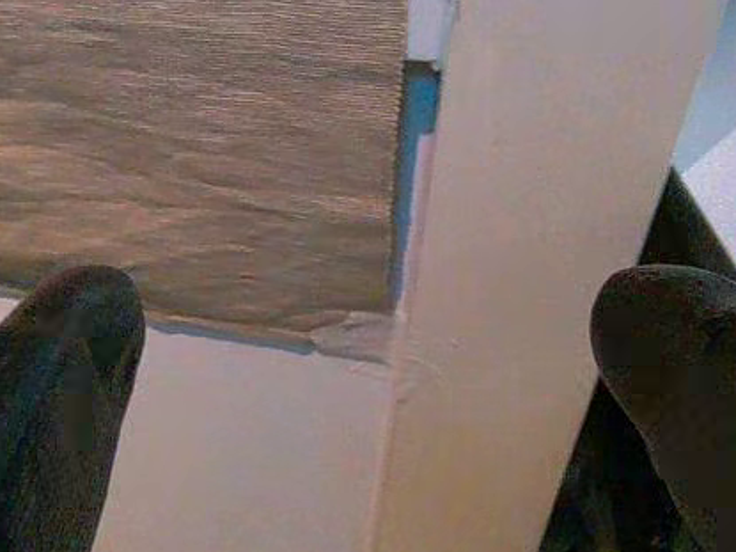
What distance separates the point at (52,515) from the camera?
Options: 4 inches | 6 inches | 3 inches | 2 inches
3 inches
In three-dimensional space, how far apart are the white pillar seen at (586,181) and the point at (587,233)?
Options: 1 inch | 4 inches | 2 inches
1 inch
From where the camera stands, is the point at (325,480) or the white pillar seen at (586,181) closer?
Options: the point at (325,480) | the white pillar seen at (586,181)
the white pillar seen at (586,181)
Looking at this photo, what's the depth of the point at (587,233)?
Options: 3 inches | 6 inches | 1 inch | 12 inches
12 inches
